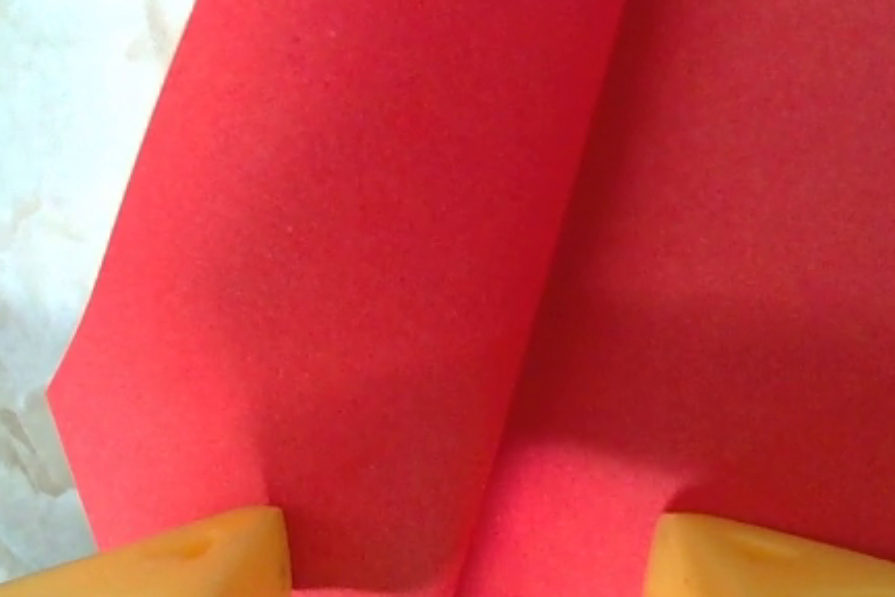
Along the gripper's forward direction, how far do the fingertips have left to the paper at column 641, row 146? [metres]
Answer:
0.007 metres.
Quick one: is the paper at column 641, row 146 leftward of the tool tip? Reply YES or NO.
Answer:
NO.
